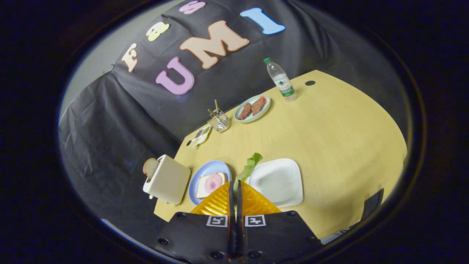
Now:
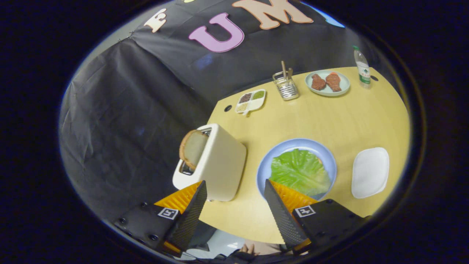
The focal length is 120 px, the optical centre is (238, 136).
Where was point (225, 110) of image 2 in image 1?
[187, 144]
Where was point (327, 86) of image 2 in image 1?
[251, 113]
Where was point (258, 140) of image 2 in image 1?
[199, 165]
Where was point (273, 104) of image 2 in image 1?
[213, 136]
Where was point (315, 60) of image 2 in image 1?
[255, 87]
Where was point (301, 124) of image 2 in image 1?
[223, 150]
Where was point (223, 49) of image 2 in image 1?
[181, 92]
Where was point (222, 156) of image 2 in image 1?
[167, 175]
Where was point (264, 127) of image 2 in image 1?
[204, 155]
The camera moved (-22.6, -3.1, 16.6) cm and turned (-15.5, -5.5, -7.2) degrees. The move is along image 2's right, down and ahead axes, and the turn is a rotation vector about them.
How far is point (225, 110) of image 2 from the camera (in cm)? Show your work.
Match in image 1: (187, 144)
Lens distortion: too large to triangulate
Depth ≈ 73.1 cm
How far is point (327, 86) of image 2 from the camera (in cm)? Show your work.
Match in image 1: (251, 113)
Lens distortion: too large to triangulate
Depth ≈ 36.5 cm
